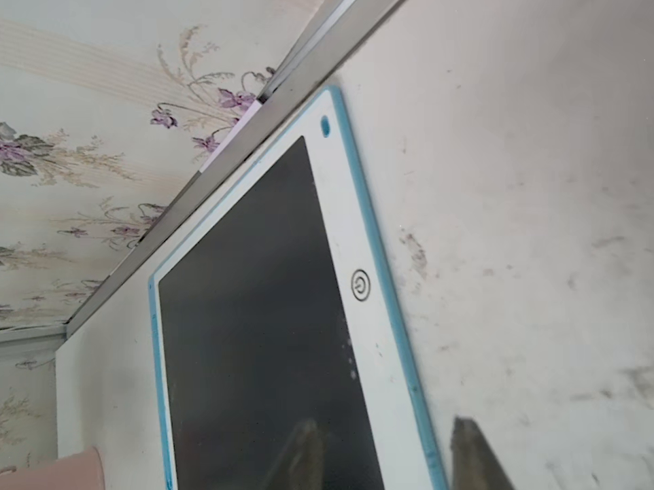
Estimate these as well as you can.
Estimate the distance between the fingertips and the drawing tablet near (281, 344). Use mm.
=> 167 mm
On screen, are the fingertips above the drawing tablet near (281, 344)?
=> no
